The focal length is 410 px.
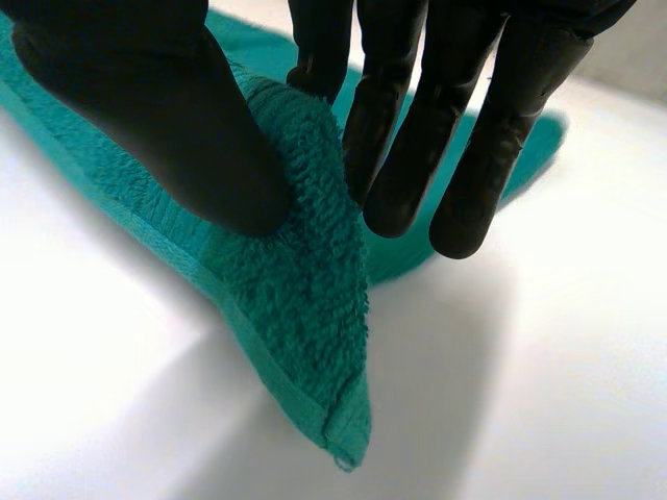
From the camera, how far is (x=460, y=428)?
0.16 meters

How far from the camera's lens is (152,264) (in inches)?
7.61

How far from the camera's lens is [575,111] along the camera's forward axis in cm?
45.0

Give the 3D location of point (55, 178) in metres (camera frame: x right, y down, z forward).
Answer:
(-0.150, -0.037, 0.222)

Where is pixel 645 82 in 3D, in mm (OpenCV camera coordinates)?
(456, -237, 587)

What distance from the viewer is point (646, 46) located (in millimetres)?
569

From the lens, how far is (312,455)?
14.8cm

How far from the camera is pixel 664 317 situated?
0.21 m

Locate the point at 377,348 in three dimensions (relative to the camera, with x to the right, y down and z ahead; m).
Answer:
(0.021, 0.044, 0.179)

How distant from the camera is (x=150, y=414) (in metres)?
0.15

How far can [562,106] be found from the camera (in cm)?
46.3

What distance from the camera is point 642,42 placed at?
0.57 metres
